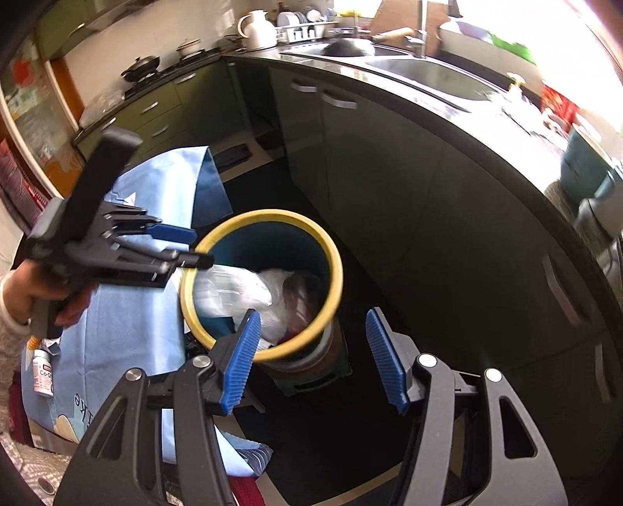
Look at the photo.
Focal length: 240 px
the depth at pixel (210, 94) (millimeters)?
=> 1355 millimeters
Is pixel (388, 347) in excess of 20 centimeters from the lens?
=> No
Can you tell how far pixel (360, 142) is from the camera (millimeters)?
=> 535 millimeters
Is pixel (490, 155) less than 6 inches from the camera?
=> No
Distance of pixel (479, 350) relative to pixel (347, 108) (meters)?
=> 0.666 meters
